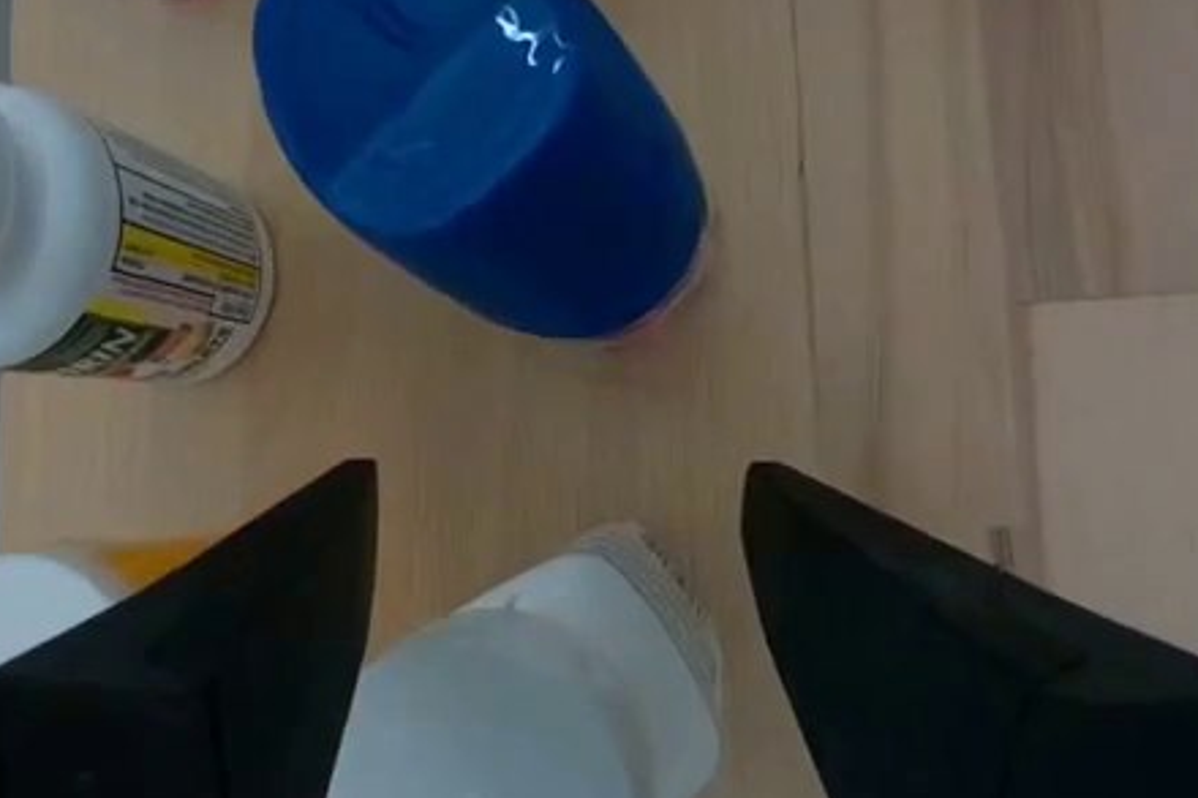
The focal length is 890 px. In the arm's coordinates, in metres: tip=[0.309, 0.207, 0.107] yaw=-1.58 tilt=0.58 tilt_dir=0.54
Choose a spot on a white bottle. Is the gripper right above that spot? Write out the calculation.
White bottle: at (535, 701)
Going straight down, the gripper lands at: (668, 495)
Offset right in the picture ≈ -0.004 m
Offset up in the picture ≈ -0.022 m
Picture right, in the arm's axes = (cos(yaw), sin(yaw)) = (cos(-1.58), sin(-1.58)) = (-0.009, -1.000)
Picture up, in the arm's axes = (-sin(yaw), cos(yaw)) = (1.000, -0.009)
Move = offset right × picture right + offset up × picture up = -0.004 × (-0.009, -1.000) + (-0.022) × (1.000, -0.009) = (-0.022, 0.004) m
Target = tip + move = (0.309, 0.207) + (-0.022, 0.004) = (0.287, 0.211) m
Length of the move = √((-0.022)² + 0.004²) = 0.022 m
Lined up (within 0.02 m)? 0.022 ≥ 0.02, so no
